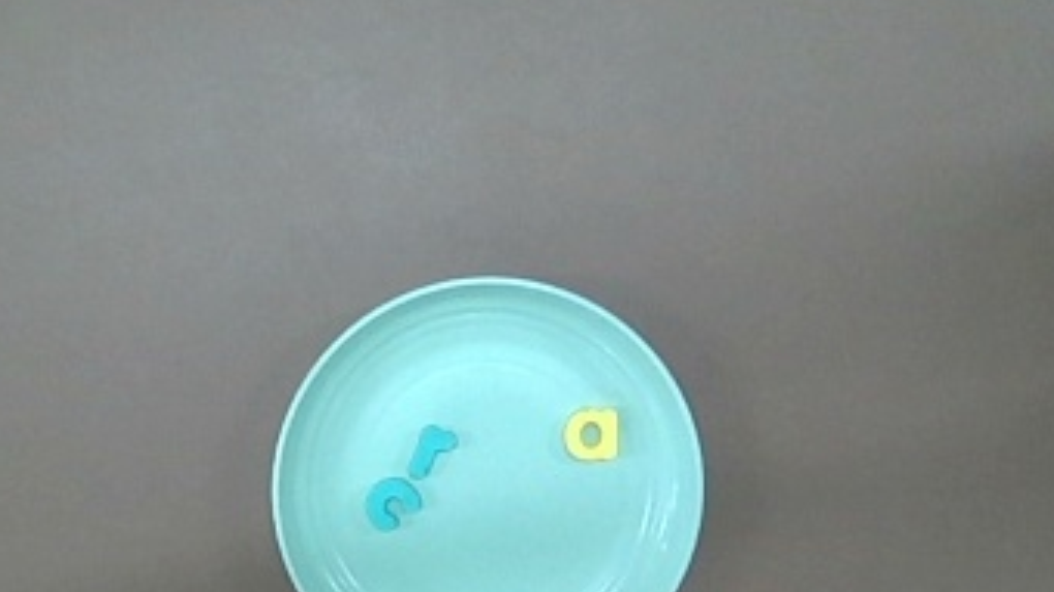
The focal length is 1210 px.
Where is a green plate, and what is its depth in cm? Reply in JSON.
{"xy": [482, 537], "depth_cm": 57.3}
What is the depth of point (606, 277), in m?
0.562
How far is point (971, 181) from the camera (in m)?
0.556
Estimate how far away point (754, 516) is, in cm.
57.8
